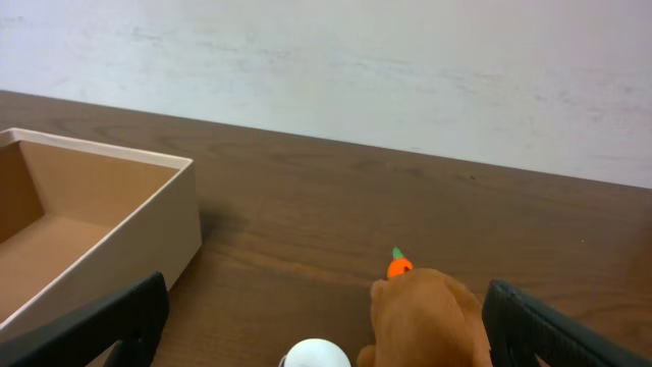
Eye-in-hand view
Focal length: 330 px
Query: How far is the point at [575, 55] from where the picture was taken?
a) 23.7 cm b) 48.7 cm
Result: b)
Query: Camera-to-point at [77, 218] range?
a) 34.9 cm b) 117.9 cm c) 64.2 cm
Result: a)
Query: Depth ordering question: the point at [532, 176] in front of the point at [193, 256] relative to the camera?
a) Yes b) No
Result: b)
Query: how far the point at [77, 218] from the point at [193, 256]
a) 14.1 cm b) 25.2 cm
Result: a)
Query: For the log: distance between the point at [532, 176] and the point at [308, 315]?
a) 48.6 cm b) 14.9 cm c) 26.9 cm
Result: a)
Query: How much distance separates the camera from the point at [299, 226]?
a) 21.2 cm b) 38.5 cm c) 126.7 cm d) 69.9 cm
Result: b)
